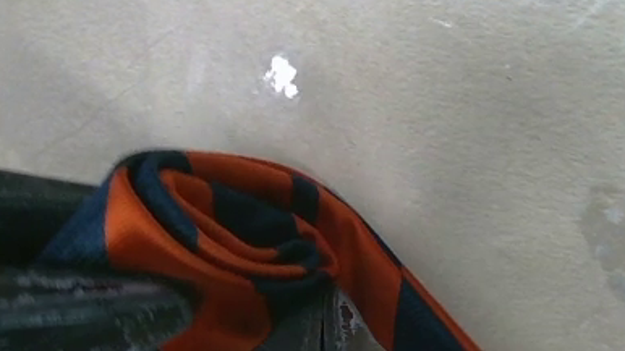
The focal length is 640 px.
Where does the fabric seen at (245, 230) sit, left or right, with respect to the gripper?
I'd say left.
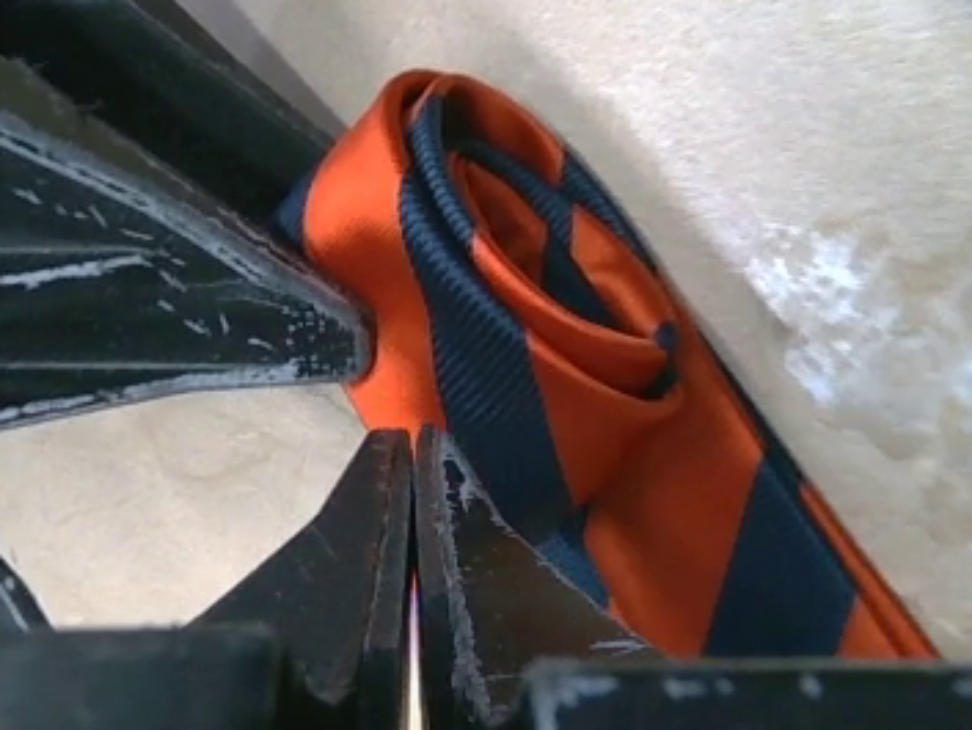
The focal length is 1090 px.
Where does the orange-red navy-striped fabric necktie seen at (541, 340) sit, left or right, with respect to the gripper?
I'd say right.
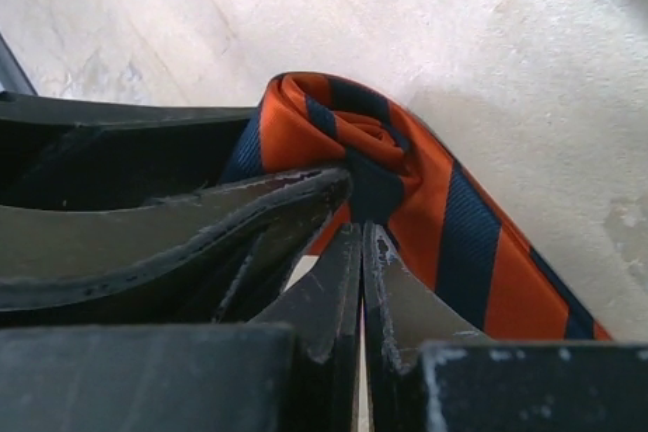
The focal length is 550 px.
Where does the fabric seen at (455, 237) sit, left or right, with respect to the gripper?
I'd say right.
